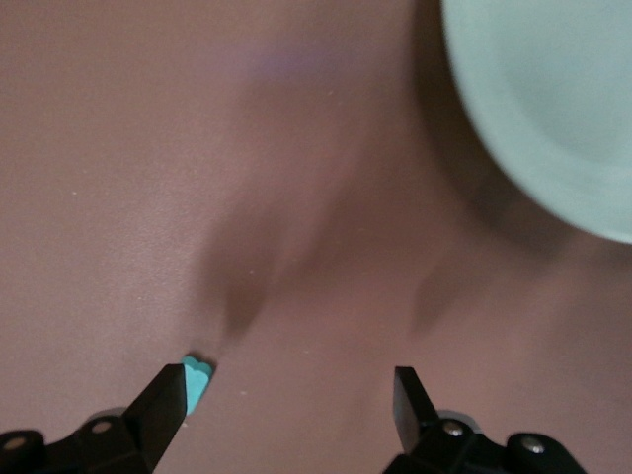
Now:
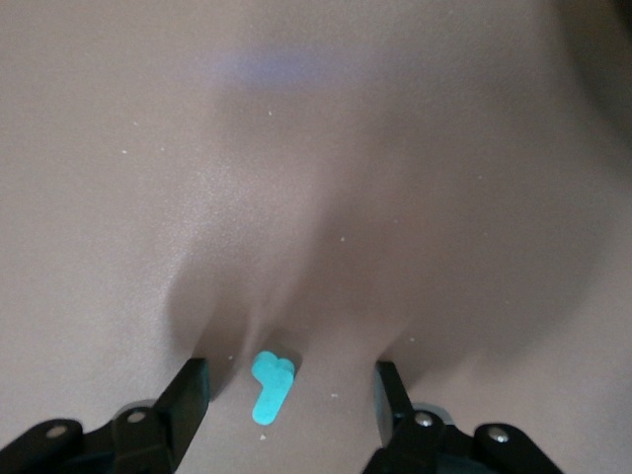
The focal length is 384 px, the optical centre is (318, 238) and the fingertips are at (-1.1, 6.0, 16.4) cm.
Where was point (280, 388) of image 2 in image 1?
[197, 387]
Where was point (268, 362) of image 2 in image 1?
[188, 366]
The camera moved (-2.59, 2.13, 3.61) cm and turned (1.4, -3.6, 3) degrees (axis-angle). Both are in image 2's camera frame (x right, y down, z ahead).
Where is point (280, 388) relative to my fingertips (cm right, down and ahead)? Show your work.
Same point in image 1: (197, 387)
Lens distortion: small
Without the rotation = (197, 387) rotated by (-1.4, 3.6, -3) degrees = (230, 401)
Shift in x = 230 - 280 = -50 px
Pixels from centre = 230 - 318 = -88 px
Depth = (focal length × move right - pixels from centre × move ahead) / shift = (384 × (-2.59) - (-88) × 3.61) / (-50) = (-994.56 - (-317.68)) / (-50) = -676.88 / (-50) = 13.5 cm
Right of the camera = (x - centre x) × depth / focal length = (280 - 318) × 13.5 / 384 = -1.3 cm
Down from the camera = (y - centre y) × depth / focal length = (388 - 238) × 13.5 / 384 = 5.3 cm
Offset = (right, down, depth) - fingertips = (-1.3, 5.3, 13.5) - (-1.1, 6.0, 16.4) = (-0.2, -0.7, -2.9) cm
If I closed now, would that point be between the fingertips? maybe
